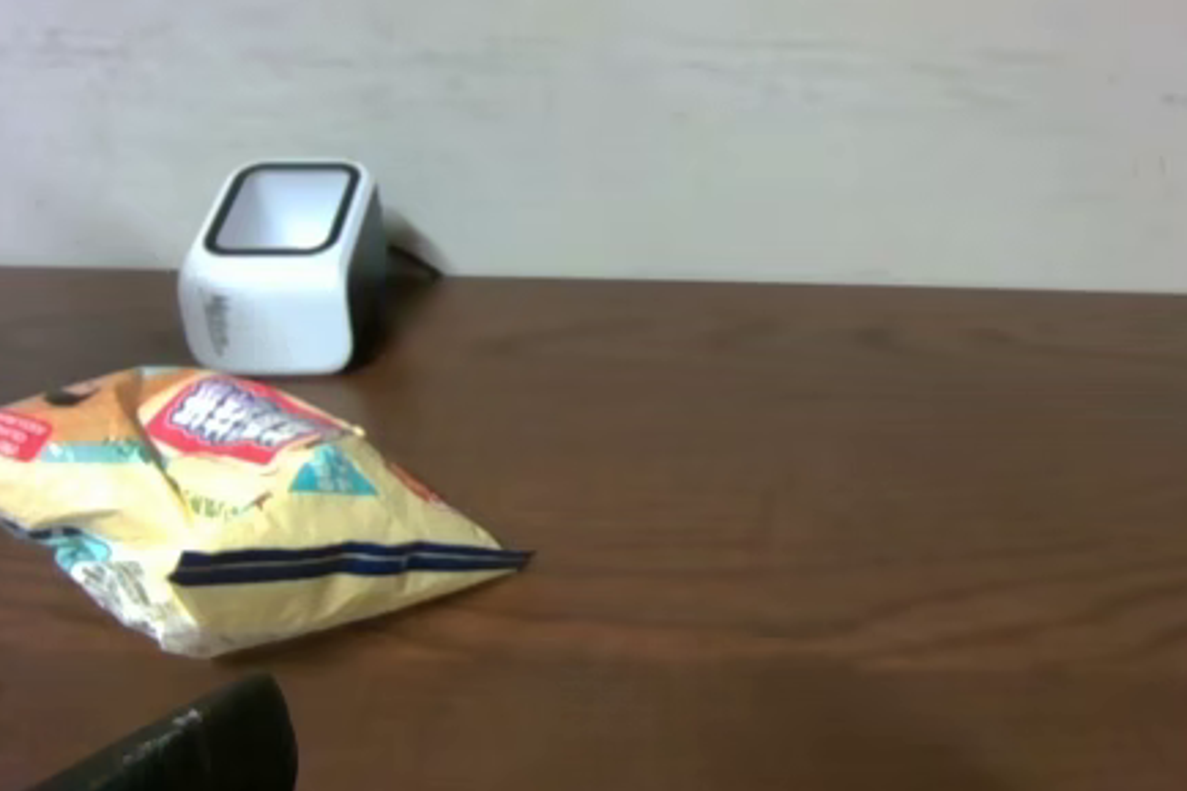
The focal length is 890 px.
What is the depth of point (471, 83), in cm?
54.9
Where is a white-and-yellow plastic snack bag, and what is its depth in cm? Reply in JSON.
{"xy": [233, 524], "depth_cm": 29.8}
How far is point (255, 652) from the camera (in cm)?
32.2
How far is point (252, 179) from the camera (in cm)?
51.1
